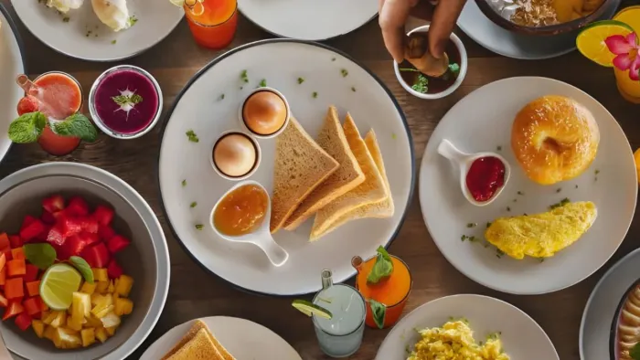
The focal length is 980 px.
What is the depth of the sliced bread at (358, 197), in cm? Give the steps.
Edges: (348, 113), (311, 241)
Physical span ≈ 14.1 cm
Span in pixels = √((348 − 311)² + (241 − 113)²) = 133 px
Depth = focal length × physical span / span in pixels = 980 × 14.1 / 133 = 103.9 cm
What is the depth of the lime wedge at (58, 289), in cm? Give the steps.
Edges: (69, 265), (48, 307)
Physical span ≈ 4.7 cm
Span in pixels = √((69 − 48)² + (307 − 265)²) = 47 px
Depth = focal length × physical span / span in pixels = 980 × 4.7 / 47 = 98.0 cm
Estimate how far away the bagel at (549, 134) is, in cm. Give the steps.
Edges: (553, 94), (553, 183)
Physical span ≈ 9.4 cm
Span in pixels = 183 − 94 = 89 px
Depth = focal length × physical span / span in pixels = 980 × 9.4 / 89 = 103.5 cm
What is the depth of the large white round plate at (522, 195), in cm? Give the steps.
Edges: (419, 185), (637, 186)
Physical span ≈ 23.5 cm
Span in pixels = √((637 − 419)² + (186 − 185)²) = 218 px
Depth = focal length × physical span / span in pixels = 980 × 23.5 / 218 = 105.6 cm
